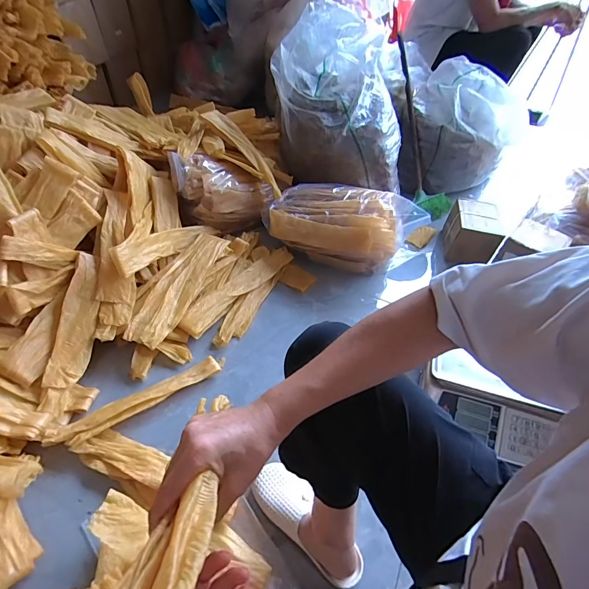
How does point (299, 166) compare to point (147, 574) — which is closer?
point (147, 574)

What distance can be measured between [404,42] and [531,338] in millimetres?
1399

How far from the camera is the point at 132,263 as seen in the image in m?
0.854

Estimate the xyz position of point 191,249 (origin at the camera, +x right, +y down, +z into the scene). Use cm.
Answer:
(-29.0, -13.0, 100.2)

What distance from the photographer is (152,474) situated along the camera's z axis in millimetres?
704

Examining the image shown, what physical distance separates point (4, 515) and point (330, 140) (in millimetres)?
1134

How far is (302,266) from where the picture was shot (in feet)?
3.595

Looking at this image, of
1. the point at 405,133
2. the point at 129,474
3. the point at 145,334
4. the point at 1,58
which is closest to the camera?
the point at 129,474

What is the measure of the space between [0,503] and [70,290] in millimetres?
421

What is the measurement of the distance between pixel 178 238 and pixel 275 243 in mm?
298

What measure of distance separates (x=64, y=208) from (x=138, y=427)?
534 mm

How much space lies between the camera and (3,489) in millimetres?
647

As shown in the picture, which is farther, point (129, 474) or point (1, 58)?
point (1, 58)

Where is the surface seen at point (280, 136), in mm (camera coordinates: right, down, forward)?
(-46, -515, 1143)

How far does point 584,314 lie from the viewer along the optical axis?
0.247 meters

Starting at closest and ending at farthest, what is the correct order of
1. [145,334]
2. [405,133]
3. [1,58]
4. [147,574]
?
[147,574] → [145,334] → [1,58] → [405,133]

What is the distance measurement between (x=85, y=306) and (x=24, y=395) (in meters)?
0.217

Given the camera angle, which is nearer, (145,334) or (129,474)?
(129,474)

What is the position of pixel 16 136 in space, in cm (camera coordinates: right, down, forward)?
(-64.1, -36.6, 80.5)

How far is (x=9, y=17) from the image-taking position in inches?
38.98

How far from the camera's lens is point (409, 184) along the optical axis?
1491 mm

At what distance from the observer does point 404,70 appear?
1289mm

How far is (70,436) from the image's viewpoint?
0.726 m
